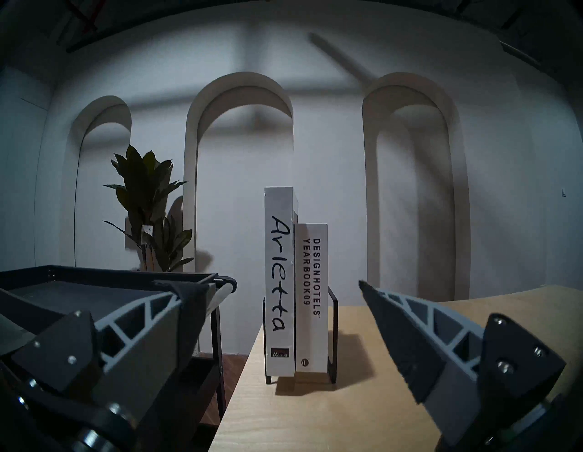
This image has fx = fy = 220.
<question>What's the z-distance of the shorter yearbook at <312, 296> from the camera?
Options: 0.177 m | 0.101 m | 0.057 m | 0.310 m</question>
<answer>0.310 m</answer>
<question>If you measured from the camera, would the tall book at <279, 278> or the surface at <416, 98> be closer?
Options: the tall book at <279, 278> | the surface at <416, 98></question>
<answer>the tall book at <279, 278></answer>
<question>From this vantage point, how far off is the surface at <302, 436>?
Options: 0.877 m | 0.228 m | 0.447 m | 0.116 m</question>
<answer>0.228 m</answer>
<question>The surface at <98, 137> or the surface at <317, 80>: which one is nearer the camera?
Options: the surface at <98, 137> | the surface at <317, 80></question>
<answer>the surface at <317, 80></answer>
